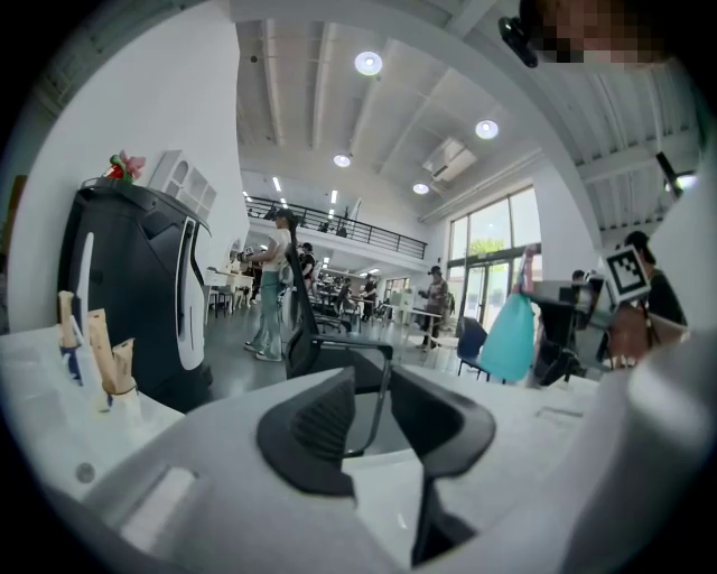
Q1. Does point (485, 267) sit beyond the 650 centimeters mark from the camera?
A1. no

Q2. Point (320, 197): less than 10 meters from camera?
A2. yes

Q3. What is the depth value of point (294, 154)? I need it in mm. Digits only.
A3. 4795

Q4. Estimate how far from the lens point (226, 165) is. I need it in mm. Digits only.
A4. 1837

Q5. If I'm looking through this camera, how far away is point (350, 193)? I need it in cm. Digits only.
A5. 565.7

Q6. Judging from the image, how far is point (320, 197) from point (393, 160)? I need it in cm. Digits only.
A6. 312.6

